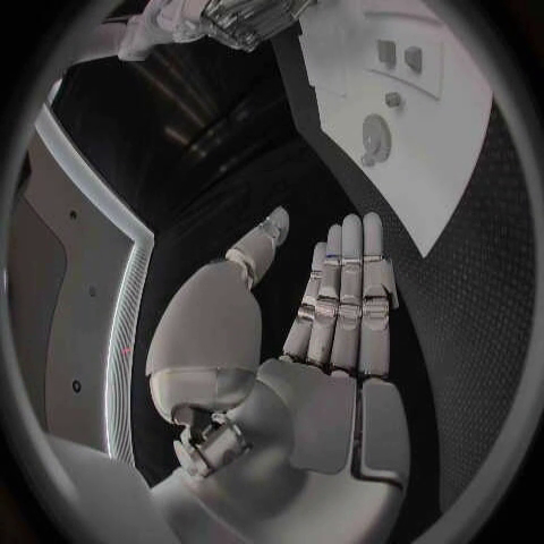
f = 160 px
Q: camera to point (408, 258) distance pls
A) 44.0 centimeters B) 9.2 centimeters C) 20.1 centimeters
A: C
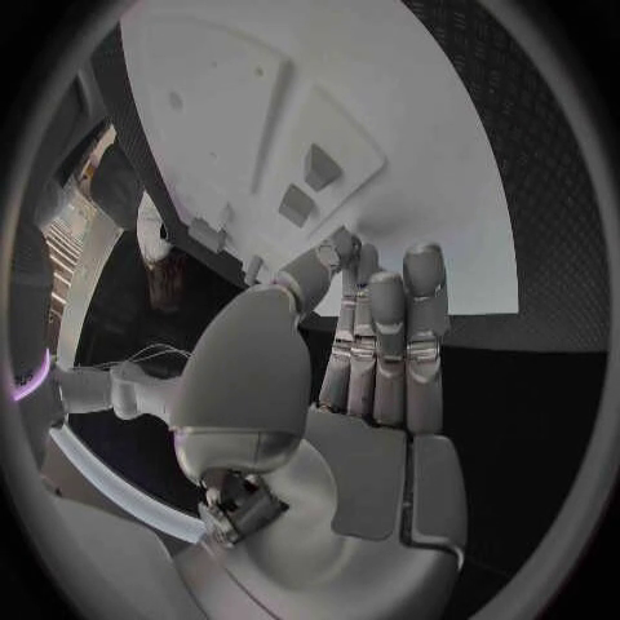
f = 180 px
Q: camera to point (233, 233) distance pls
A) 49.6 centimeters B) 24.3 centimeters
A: B
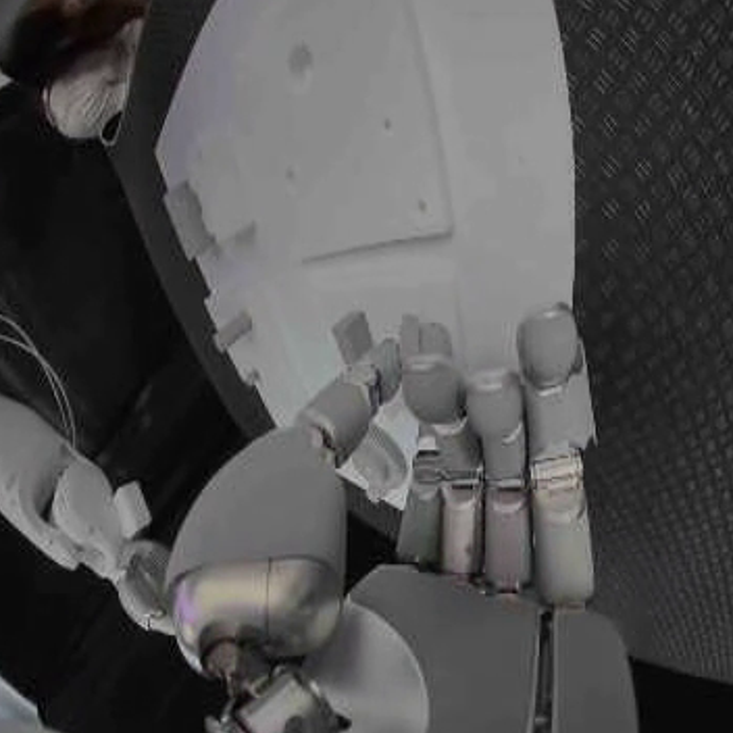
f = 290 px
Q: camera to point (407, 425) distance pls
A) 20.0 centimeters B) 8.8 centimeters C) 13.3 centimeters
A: A
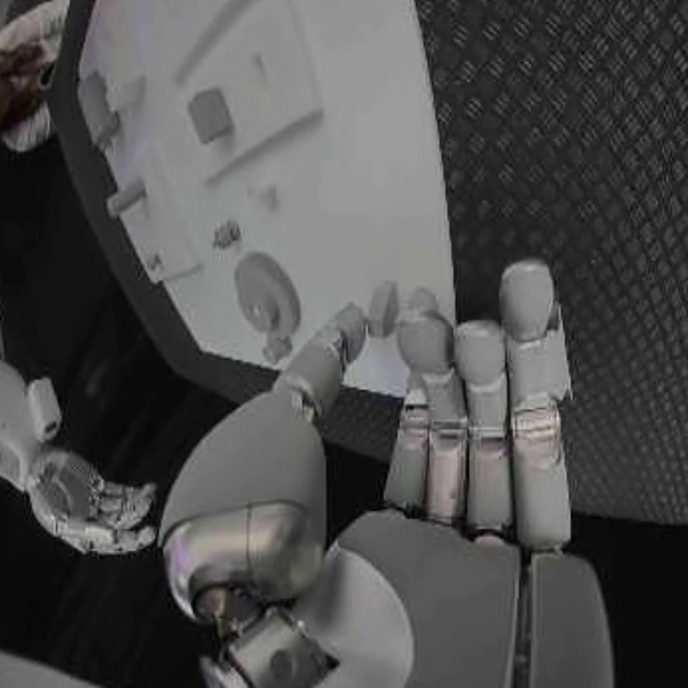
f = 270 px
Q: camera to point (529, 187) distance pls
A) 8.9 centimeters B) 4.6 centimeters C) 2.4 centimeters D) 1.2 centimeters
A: A
